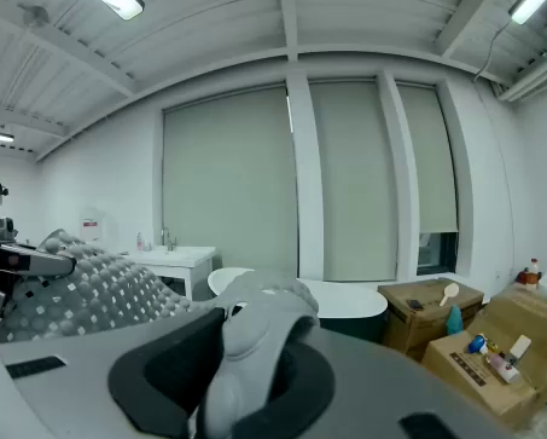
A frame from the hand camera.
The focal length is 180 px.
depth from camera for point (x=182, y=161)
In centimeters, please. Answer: approx. 187.4 cm
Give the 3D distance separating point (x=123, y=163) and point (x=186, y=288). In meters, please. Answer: approx. 1.838 m
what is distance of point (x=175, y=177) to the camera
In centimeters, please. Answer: approx. 188.2 cm
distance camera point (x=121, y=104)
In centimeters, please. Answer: approx. 161.4 cm
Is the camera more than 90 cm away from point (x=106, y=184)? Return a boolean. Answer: true
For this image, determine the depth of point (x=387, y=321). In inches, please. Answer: approx. 45.3 in
